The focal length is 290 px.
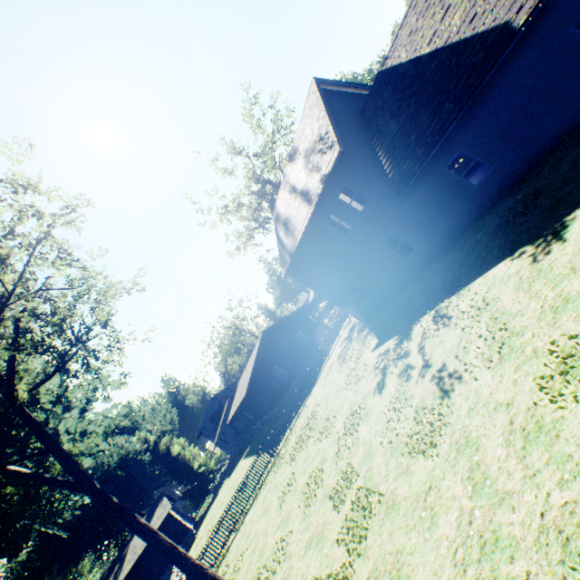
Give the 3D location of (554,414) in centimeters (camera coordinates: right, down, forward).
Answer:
(411, 194, 451)

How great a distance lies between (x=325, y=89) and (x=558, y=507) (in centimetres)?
2080

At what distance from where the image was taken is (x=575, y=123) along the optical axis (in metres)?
9.52

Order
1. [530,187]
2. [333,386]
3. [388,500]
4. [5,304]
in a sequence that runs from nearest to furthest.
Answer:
[388,500] < [530,187] < [5,304] < [333,386]

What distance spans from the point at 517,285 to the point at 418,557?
21.0 feet

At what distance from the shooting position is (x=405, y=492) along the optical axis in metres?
6.49

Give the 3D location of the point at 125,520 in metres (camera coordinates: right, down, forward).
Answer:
(-5.95, 8.34, 10.48)

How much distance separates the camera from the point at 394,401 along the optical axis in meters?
9.60

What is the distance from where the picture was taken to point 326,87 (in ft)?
58.5

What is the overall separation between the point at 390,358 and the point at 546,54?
36.9ft

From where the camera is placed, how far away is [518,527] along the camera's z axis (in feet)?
13.1

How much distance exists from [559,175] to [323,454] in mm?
13150

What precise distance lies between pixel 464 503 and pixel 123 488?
56.5 m

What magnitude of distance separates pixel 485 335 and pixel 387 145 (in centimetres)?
1118

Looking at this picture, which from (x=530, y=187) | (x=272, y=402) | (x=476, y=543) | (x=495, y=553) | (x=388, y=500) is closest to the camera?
(x=495, y=553)

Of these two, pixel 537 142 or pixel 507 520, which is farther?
pixel 537 142

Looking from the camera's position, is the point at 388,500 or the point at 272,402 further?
the point at 272,402

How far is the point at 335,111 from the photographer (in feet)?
54.9

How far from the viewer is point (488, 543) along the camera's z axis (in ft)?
13.9

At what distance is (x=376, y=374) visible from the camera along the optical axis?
1261 cm

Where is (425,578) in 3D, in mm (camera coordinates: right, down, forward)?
(2247, 4786, 4809)

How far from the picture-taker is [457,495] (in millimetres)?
5223

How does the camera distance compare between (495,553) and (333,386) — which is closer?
(495,553)
